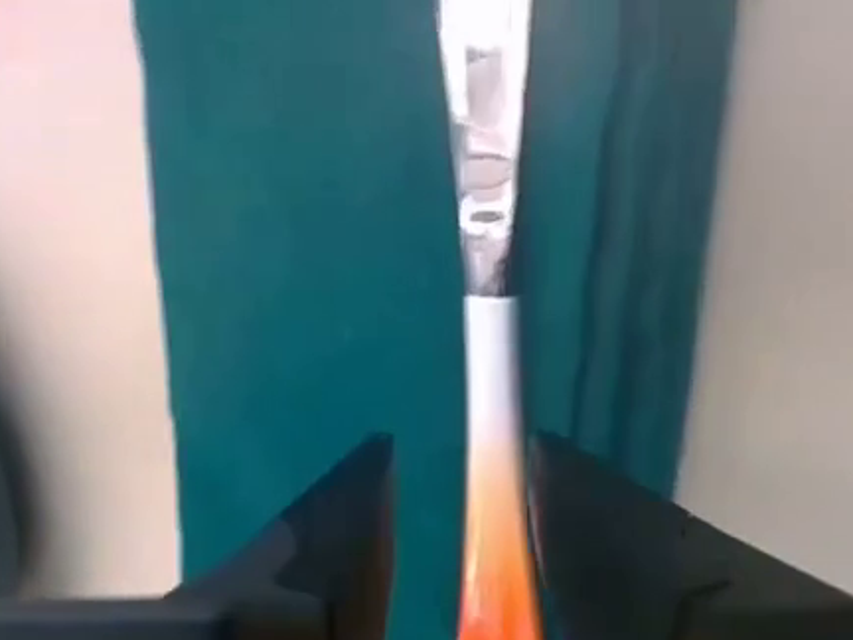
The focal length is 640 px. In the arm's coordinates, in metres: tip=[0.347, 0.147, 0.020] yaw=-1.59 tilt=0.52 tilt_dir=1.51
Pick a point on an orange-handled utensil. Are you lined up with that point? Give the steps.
Orange-handled utensil: at (490, 496)
Where the gripper would land: (514, 422)
Gap right in the image ~ -0.003 m
Gap up in the image ~ -0.015 m
Image right, in the arm's axes = (cos(yaw), sin(yaw)) = (cos(-1.59), sin(-1.59)) = (-0.019, -1.000)
Image up, in the arm's axes = (-sin(yaw), cos(yaw)) = (1.000, -0.019)
Move = gap right * image right + gap up * image up = -0.003 * (-0.019, -1.000) + (-0.015) * (1.000, -0.019) = (-0.015, 0.003) m
New position = tip + move = (0.347, 0.147) + (-0.015, 0.003) = (0.332, 0.150) m
Distance to move = sqrt((-0.015)**2 + 0.003**2) = 0.015 m
Lined up (within 0.02 m)? 0.015 < 0.02, so yes
